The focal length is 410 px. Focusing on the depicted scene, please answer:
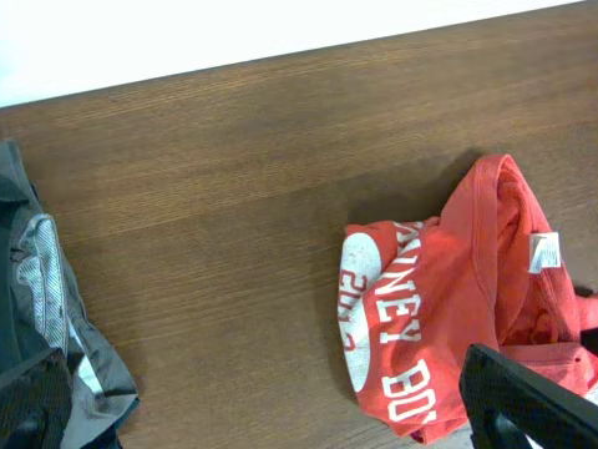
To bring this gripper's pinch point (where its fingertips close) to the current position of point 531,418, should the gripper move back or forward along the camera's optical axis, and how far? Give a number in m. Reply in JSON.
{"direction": "back", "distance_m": 0.020}

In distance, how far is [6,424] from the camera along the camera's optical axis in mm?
69

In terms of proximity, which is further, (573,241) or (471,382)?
(573,241)

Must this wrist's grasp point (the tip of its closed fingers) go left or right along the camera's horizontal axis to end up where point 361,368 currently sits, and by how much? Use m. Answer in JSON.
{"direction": "right", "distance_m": 0.063}

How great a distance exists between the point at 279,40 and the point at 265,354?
0.309 metres

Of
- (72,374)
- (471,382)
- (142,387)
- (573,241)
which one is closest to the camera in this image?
(471,382)

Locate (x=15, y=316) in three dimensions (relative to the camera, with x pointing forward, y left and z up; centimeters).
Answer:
(28.3, 21.1, -6.8)

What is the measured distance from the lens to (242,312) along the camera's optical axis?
37.9 centimetres

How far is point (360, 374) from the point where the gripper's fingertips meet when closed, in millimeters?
291

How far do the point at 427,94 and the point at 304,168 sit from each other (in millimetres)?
169

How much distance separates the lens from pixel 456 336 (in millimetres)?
358

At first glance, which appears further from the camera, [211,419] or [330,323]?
[330,323]

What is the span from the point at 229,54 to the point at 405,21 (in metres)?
0.197

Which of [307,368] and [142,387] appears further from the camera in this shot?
[307,368]

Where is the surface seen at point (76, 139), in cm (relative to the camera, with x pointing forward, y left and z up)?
(37.7, 21.7, 8.3)

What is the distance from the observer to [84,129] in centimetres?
38.0

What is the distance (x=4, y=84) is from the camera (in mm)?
338

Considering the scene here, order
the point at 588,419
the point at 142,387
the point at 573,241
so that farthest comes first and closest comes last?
1. the point at 573,241
2. the point at 142,387
3. the point at 588,419

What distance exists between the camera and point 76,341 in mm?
312

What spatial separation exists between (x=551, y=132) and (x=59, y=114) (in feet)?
1.751

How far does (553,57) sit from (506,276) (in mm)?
295

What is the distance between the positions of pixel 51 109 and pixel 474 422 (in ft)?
1.410

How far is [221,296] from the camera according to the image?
37.8cm

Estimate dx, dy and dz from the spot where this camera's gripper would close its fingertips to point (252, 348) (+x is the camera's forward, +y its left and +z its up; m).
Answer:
(0.280, 0.036, -0.082)

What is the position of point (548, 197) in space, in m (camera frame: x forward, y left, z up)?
(0.466, -0.275, 0.030)

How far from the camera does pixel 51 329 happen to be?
0.302m

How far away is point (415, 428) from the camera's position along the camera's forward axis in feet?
1.200
